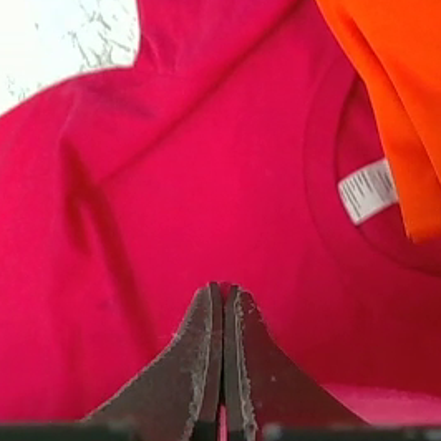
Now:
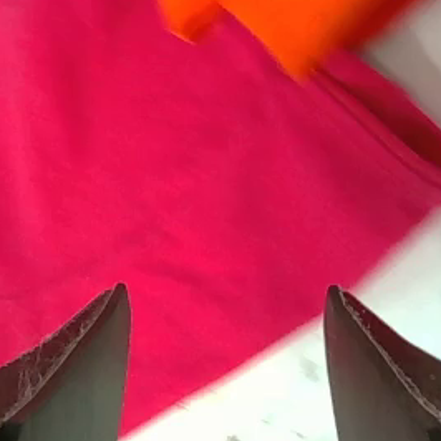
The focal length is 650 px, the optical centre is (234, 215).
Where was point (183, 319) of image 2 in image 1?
hidden
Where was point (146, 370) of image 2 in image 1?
hidden
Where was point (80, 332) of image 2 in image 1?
on the gripper
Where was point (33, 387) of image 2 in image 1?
on the gripper
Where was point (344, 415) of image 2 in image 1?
on the gripper
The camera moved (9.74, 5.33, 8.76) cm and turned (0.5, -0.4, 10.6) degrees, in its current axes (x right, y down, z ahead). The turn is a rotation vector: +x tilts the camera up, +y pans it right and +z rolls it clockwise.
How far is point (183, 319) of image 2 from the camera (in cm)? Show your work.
Same point in image 1: hidden, so can't triangulate
Estimated depth ≈ 26.6 cm
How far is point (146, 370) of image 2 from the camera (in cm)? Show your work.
Same point in image 1: hidden, so can't triangulate
Estimated depth ≈ 27.7 cm
